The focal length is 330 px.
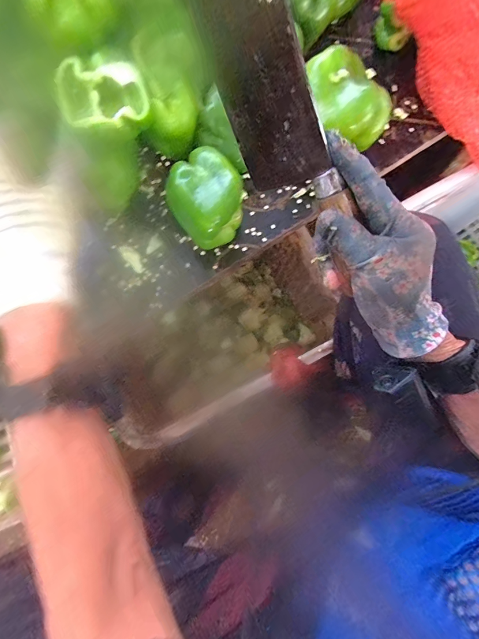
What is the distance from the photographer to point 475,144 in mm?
414

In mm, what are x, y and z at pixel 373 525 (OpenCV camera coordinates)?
(146, 224, 354)

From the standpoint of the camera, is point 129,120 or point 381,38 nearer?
point 129,120

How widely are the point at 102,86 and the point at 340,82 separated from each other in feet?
0.778

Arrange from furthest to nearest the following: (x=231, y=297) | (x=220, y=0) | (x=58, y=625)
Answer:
(x=231, y=297) → (x=220, y=0) → (x=58, y=625)

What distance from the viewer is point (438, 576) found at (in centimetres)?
31.8

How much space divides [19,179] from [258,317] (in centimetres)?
41.7

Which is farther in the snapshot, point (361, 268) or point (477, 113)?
point (477, 113)

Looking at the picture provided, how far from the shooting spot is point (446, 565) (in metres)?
0.318

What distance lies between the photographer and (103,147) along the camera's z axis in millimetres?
310

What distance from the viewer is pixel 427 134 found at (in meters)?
0.423

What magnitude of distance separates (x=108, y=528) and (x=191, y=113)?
36.9 cm

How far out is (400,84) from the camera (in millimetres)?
466

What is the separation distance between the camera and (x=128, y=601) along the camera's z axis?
0.646 ft

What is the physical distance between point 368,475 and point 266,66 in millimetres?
604

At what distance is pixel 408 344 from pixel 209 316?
1.384 ft

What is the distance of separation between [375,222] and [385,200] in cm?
1.5

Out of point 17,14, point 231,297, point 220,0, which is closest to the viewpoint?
point 220,0

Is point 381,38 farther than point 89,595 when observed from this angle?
Yes

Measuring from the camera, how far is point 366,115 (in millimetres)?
341

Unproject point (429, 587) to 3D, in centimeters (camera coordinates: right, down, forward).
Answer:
(18.5, 26.1, 31.7)

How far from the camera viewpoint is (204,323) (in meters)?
0.622

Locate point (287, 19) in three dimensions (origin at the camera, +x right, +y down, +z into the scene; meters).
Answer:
(0.027, -0.170, 0.185)
